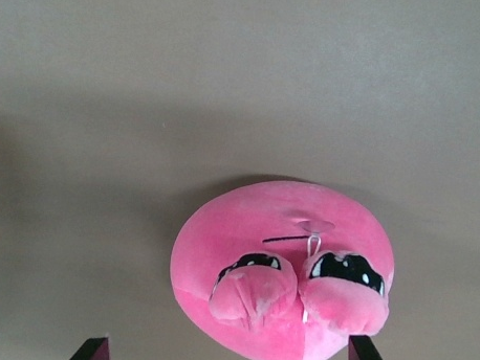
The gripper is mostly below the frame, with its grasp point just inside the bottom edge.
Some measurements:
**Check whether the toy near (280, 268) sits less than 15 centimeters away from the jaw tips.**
yes

